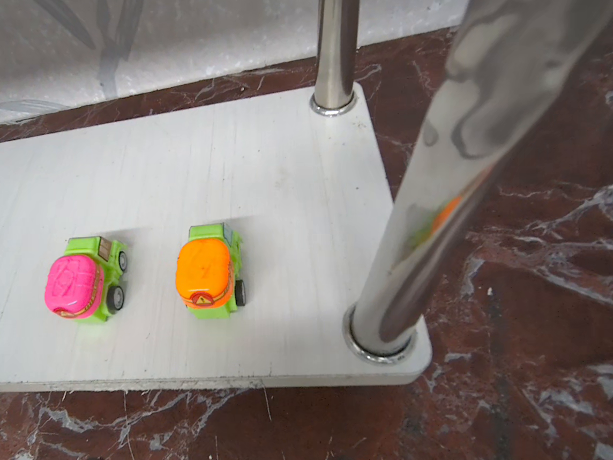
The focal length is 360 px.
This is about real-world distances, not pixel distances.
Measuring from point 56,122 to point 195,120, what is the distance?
23.5 centimetres

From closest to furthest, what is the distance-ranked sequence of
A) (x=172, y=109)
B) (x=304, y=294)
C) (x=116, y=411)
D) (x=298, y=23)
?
1. (x=304, y=294)
2. (x=116, y=411)
3. (x=172, y=109)
4. (x=298, y=23)

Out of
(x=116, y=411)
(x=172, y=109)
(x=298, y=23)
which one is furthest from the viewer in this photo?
(x=298, y=23)

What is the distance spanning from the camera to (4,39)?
0.366 m

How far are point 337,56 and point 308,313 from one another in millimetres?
152

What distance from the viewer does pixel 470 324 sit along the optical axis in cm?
25.4

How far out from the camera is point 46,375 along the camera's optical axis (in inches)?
6.22

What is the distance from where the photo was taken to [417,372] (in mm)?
178

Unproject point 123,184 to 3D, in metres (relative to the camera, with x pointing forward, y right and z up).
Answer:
(0.240, -0.130, 0.031)

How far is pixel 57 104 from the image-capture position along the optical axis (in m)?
0.426

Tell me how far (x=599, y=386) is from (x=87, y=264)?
0.922ft

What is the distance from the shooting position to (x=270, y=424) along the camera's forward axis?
0.214m

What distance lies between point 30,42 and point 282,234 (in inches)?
15.87

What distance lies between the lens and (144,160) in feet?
0.839

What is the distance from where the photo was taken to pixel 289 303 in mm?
182

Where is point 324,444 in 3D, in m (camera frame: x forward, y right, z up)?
(0.209, 0.010, -0.116)

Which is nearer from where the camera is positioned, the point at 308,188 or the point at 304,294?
the point at 304,294

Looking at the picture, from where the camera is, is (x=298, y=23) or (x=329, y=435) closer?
(x=329, y=435)

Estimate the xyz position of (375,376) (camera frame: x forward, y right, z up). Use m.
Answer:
(0.171, 0.029, -0.062)

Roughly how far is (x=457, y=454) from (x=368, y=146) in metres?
0.172

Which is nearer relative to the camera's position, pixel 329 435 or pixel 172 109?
pixel 329 435

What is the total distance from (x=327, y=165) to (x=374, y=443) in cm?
15.5

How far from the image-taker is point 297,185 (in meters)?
0.235
